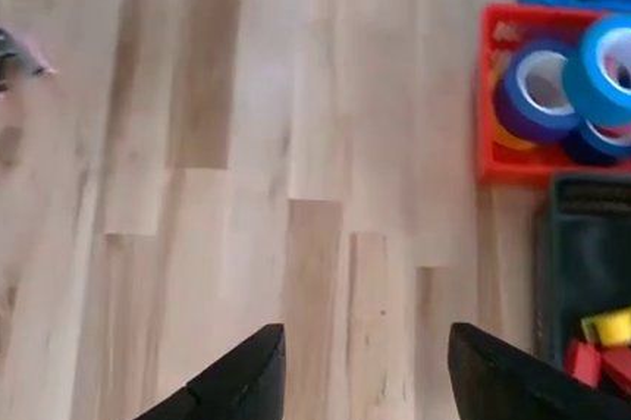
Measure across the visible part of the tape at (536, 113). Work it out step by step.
True size ≈ 6.4 cm
Edge pixels: (528, 44), (540, 142)
Size in the image = √((540 - 528)² + (142 - 44)²) = 99 px
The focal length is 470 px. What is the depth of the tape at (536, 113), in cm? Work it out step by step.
Distance from the camera = focal length · true size / size in the image = 470 · 6.4 / 99 = 30.4 cm
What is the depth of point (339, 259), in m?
0.328
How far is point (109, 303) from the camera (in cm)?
31.4
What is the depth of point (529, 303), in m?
0.330
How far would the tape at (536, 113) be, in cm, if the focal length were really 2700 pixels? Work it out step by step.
Distance from the camera = focal length · true size / size in the image = 2700 · 6.4 / 99 = 174.5 cm
